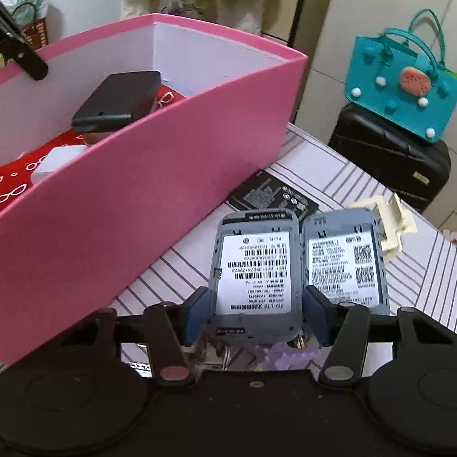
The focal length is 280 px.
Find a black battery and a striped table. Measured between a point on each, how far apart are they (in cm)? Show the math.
Black battery: pixel (271, 199), depth ≈ 22.9 cm
Striped table: pixel (446, 278), depth ≈ 22.6 cm
Difference in the image plane ≈ 18.9 cm
Depth difference = 22.9 - 22.6 = 0.3 cm
Distance = √(difference in the image plane² + depth difference²) = √(18.9² + 0.3²) = 18.9 cm
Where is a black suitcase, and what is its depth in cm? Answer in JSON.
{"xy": [389, 154], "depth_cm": 66.3}
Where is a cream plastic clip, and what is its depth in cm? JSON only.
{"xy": [386, 225], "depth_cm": 19.9}
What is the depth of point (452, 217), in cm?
85.3
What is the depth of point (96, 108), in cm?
19.1
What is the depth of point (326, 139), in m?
1.001
